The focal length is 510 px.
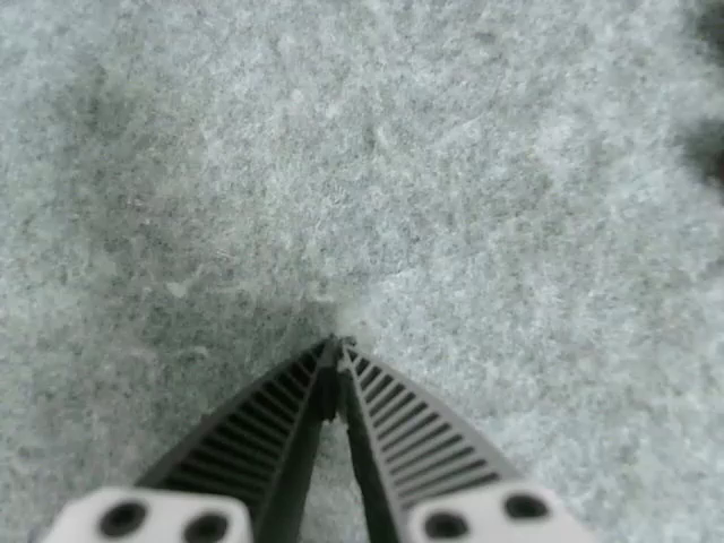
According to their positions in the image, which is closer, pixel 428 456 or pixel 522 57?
pixel 428 456

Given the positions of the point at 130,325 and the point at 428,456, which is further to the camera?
the point at 130,325

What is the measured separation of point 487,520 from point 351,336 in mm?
71

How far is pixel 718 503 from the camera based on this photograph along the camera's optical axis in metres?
0.12

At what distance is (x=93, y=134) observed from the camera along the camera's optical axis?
156 millimetres

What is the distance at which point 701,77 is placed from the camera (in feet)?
0.42

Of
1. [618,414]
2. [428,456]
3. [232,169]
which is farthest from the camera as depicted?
[232,169]

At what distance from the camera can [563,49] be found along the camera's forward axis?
0.13 m

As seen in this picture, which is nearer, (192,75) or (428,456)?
(428,456)

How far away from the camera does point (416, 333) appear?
13.4 centimetres

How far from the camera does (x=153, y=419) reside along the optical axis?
14.4cm

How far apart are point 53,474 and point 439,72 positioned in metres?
0.16

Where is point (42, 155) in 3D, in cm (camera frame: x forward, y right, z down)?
(15.8, -9.9, -3.6)

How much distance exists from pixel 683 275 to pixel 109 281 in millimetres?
155

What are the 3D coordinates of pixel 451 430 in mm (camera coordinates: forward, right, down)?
(92, 16, 29)

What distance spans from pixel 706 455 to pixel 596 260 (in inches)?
2.04

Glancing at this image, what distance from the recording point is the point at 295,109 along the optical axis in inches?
5.71

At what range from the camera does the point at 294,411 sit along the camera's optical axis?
0.10 meters

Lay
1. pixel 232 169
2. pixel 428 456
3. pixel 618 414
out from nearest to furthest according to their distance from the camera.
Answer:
pixel 428 456 → pixel 618 414 → pixel 232 169

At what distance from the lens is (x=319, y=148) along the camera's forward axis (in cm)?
14.3

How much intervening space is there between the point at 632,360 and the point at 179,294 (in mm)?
121

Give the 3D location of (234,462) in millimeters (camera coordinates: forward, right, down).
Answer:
(87, -22, 33)

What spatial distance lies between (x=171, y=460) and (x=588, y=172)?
115 millimetres
